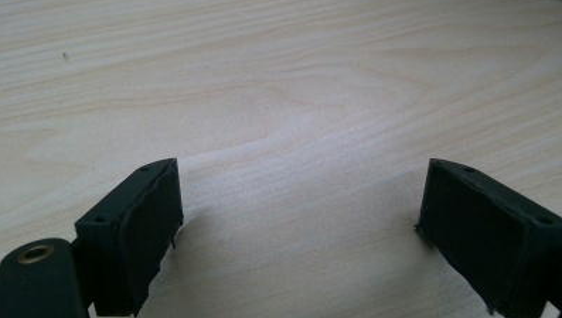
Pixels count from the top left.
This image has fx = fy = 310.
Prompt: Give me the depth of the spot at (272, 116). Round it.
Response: 13 cm

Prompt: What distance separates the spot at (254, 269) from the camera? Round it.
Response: 10 cm

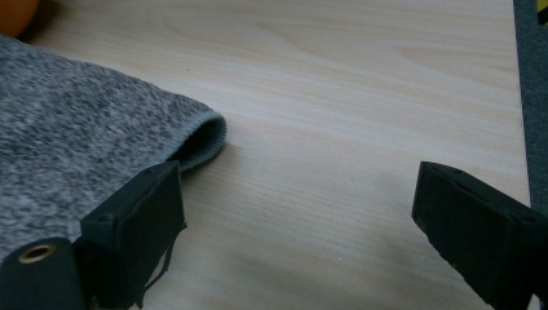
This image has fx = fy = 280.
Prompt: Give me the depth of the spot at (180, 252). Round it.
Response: 12 cm

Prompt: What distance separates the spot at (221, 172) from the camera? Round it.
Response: 13 cm

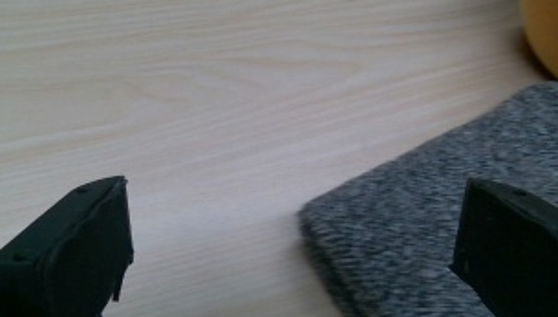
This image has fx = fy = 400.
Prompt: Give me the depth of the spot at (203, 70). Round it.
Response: 21 cm

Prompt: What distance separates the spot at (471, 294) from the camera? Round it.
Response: 13 cm

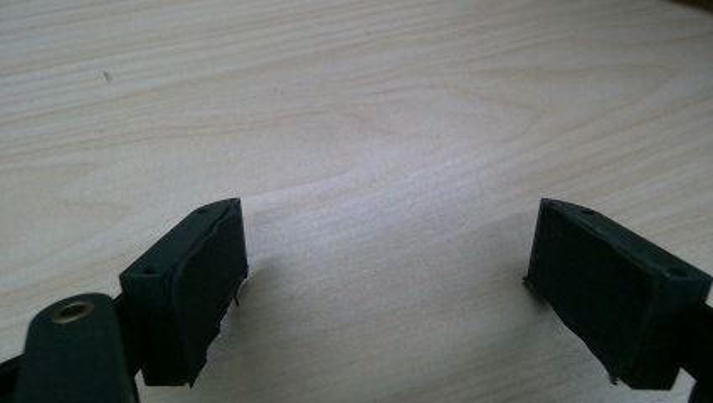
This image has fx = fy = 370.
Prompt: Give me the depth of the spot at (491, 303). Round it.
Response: 10 cm

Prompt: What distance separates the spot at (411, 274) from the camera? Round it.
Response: 11 cm

